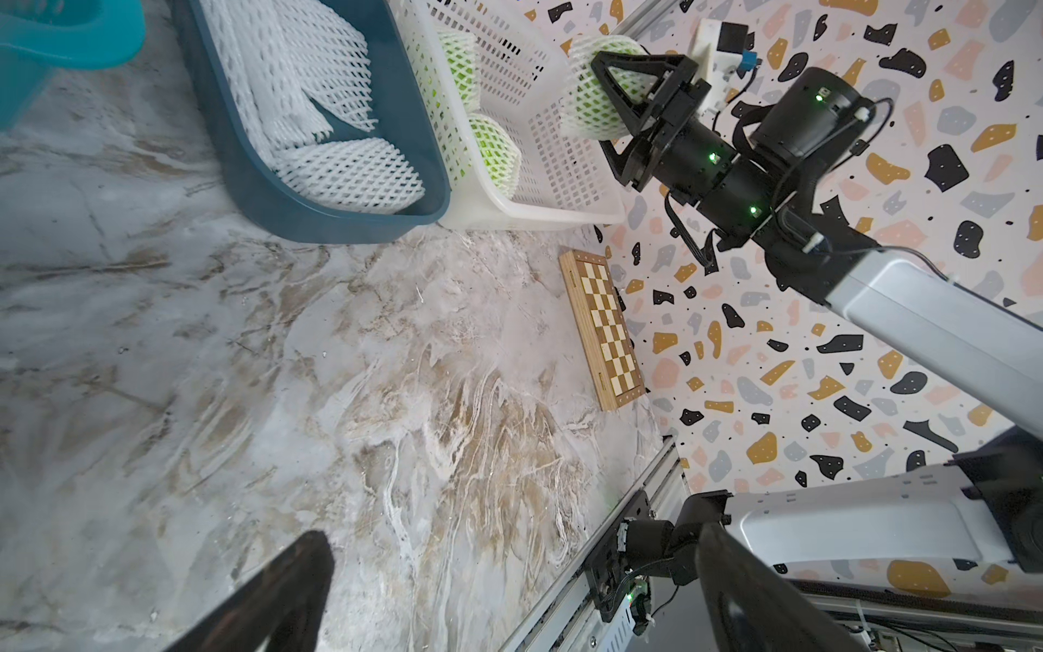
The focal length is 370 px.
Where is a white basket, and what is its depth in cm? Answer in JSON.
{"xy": [566, 195], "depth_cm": 58.3}
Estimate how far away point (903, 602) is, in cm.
58.4
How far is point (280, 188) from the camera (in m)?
0.21
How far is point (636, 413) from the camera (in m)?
0.65
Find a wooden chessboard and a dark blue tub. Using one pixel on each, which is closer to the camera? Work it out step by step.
Wooden chessboard: at (584, 268), depth ≈ 58.2 cm
Dark blue tub: at (277, 209), depth ≈ 22.9 cm
Depths: 22.9 < 58.2
Closer: dark blue tub
